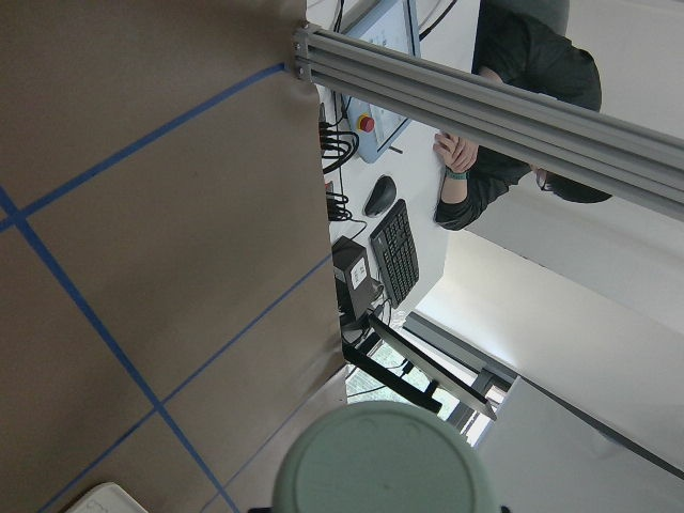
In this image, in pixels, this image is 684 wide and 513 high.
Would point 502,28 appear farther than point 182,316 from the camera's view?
Yes

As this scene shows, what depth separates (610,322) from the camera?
230.7 centimetres

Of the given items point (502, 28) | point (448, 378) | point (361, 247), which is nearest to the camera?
point (448, 378)

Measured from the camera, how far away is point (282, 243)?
80.1 centimetres

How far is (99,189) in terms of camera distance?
0.505m

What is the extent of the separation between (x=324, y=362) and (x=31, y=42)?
0.886 m

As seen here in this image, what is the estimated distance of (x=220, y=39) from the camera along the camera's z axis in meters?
0.536

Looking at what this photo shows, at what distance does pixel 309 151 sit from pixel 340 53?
0.190 meters

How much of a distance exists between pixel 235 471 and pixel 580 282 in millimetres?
1846

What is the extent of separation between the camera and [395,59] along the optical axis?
54.8 centimetres

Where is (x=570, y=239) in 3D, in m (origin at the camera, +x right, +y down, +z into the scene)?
(1.103, -0.090, 2.398)

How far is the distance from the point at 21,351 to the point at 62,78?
284 mm

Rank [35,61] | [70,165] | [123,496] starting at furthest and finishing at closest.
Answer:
1. [123,496]
2. [70,165]
3. [35,61]

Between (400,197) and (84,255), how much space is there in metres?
0.896

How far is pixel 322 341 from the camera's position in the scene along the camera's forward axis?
42.79 inches

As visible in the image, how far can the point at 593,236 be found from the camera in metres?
2.378

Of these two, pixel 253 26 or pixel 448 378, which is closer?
pixel 253 26

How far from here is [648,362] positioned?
2.314m

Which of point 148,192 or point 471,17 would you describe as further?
point 471,17

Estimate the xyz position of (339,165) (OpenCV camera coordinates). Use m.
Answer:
(-0.005, -0.151, 0.799)

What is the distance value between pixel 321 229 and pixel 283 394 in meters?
0.400

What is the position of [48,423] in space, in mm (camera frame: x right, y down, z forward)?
(-350, 197, 589)

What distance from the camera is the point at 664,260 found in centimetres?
225.3
